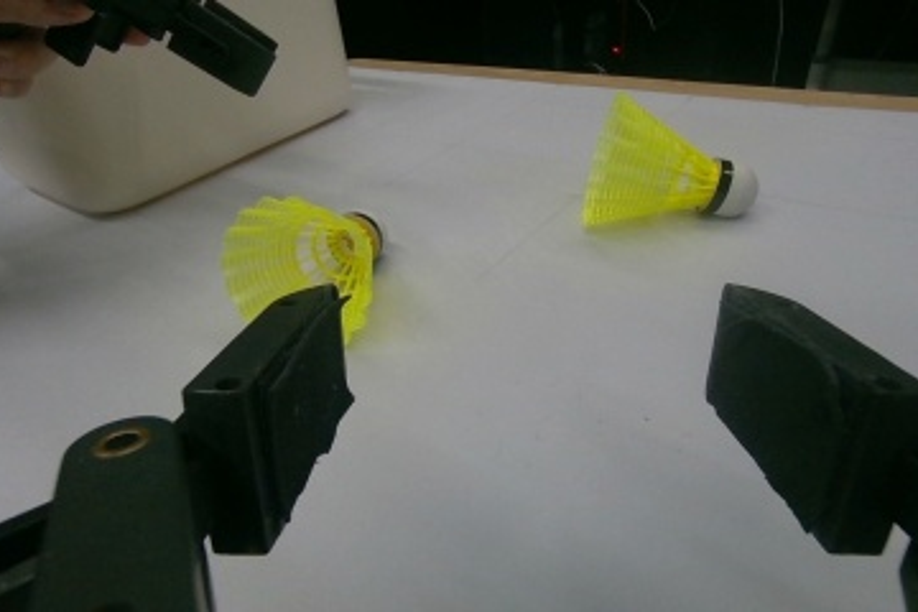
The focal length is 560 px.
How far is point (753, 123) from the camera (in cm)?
37.1
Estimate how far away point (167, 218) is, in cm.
35.0
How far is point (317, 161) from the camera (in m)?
0.401
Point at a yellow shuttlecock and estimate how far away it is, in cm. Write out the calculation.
Location: (654, 177)
Endpoints: (594, 155), (737, 216)
Size in the image = sqrt((737 - 594)^2 + (216 - 155)^2) = 155 px
Real size ≈ 7.6 cm
Depth = focal length * real size / size in the image = 560 * 7.6 / 155 = 27.5 cm
